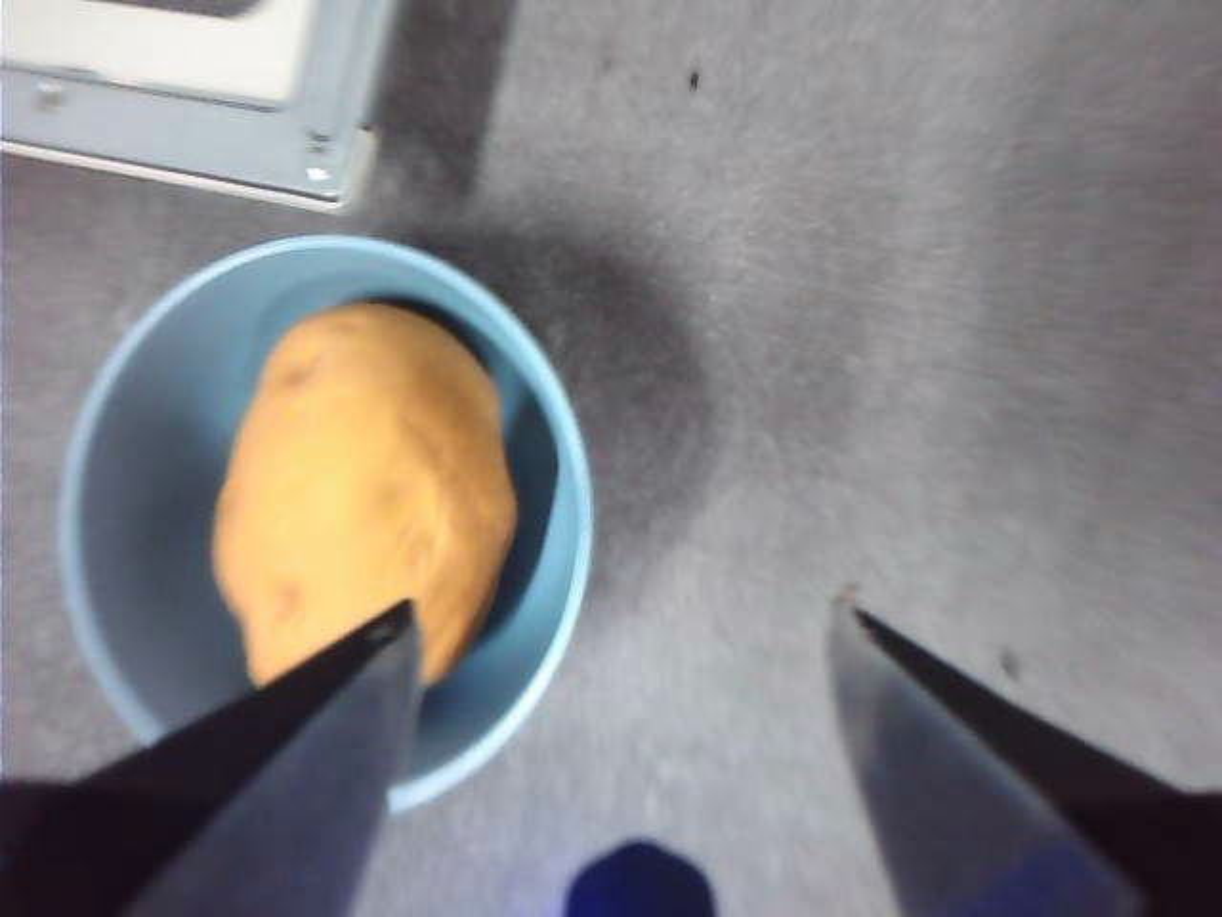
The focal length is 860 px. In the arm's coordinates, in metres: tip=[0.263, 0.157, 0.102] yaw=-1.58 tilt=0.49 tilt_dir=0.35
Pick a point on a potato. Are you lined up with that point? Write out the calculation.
Potato: pixel (367, 495)
Where the gripper would land: (688, 586)
Gap right in the image ≈ -0.062 m
Gap up in the image ≈ 0.021 m
Image right, in the arm's axes = (cos(yaw), sin(yaw)) = (cos(-1.58), sin(-1.58)) = (-0.009, -1.000)
Image up, in the arm's axes = (-sin(yaw), cos(yaw)) = (1.000, -0.009)
Move = gap right · image right + gap up · image up = -0.062 · (-0.009, -1.000) + 0.021 · (1.000, -0.009) = (0.022, 0.062) m
Target = tip + move = (0.263, 0.157) + (0.022, 0.062) = (0.285, 0.219) m
Length of the move = √(0.022² + 0.062²) = 0.066 m
Lined up (within 0.02 m)? 0.066 ≥ 0.02, so no
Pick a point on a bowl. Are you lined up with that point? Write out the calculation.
Bowl: pixel (155, 625)
Where the gripper would land: (688, 586)
Gap right in the image ≈ -0.123 m
Gap up in the image ≈ -0.009 m
Image right, in the arm's axes = (cos(yaw), sin(yaw)) = (cos(-1.58), sin(-1.58)) = (-0.009, -1.000)
Image up, in the arm's axes = (-sin(yaw), cos(yaw)) = (1.000, -0.009)
Move = gap right · image right + gap up · image up = -0.123 · (-0.009, -1.000) + (-0.009) · (1.000, -0.009) = (-0.008, 0.123) m
Target = tip + move = (0.263, 0.157) + (-0.008, 0.123) = (0.255, 0.280) m
Length of the move = √((-0.008)² + 0.123²) = 0.123 m
Lined up (within 0.02 m)? 0.123 ≥ 0.02, so no
